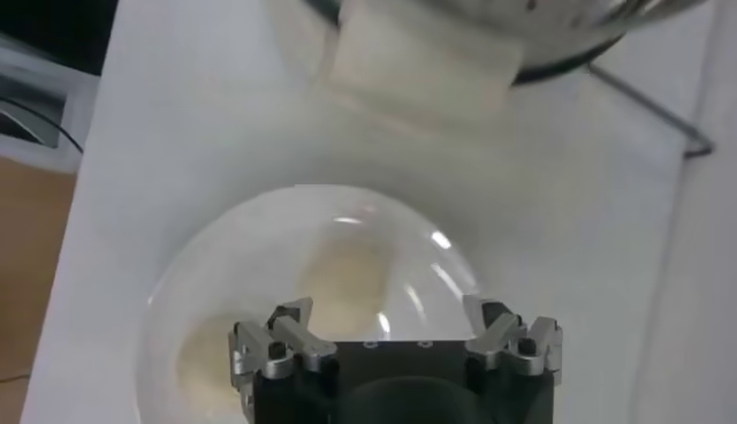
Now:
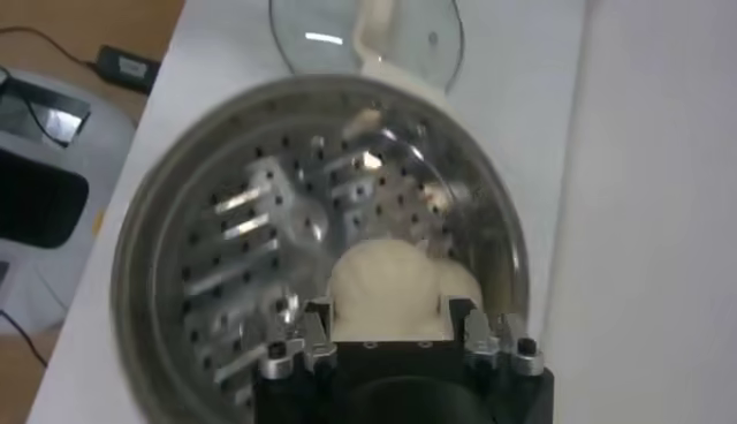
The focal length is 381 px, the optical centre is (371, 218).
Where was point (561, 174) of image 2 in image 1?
out of view
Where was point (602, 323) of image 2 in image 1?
out of view
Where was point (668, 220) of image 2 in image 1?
out of view
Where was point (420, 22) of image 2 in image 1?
out of view
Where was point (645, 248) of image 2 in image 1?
out of view
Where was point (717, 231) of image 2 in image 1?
out of view
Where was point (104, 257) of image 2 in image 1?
out of view
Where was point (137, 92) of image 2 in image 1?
out of view
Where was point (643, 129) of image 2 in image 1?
out of view
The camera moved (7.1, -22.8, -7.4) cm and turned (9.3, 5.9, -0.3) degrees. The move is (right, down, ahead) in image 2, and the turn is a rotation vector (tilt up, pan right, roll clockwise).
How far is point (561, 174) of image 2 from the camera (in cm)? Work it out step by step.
Same point in image 1: out of view, so can't triangulate
Depth ≈ 60.6 cm
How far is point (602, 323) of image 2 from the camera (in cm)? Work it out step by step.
Same point in image 1: out of view, so can't triangulate
Depth ≈ 49.6 cm
